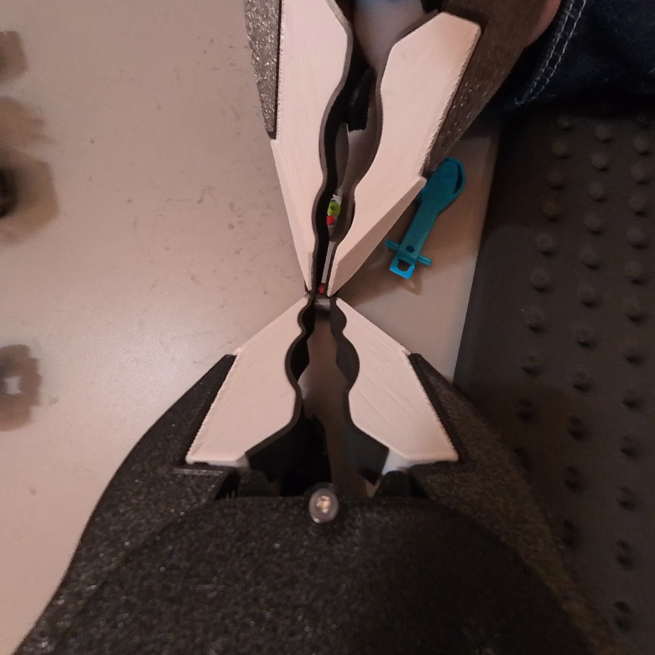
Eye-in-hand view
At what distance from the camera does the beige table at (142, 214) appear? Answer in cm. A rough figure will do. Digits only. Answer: 16
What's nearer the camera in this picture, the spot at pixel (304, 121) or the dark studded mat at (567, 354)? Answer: spot at pixel (304, 121)
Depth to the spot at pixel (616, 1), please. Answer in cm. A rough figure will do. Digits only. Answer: 12
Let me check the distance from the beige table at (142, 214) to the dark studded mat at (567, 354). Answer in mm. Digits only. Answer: 241
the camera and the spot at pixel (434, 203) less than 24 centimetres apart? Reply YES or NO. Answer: YES.
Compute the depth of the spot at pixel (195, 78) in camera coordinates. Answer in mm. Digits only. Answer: 190
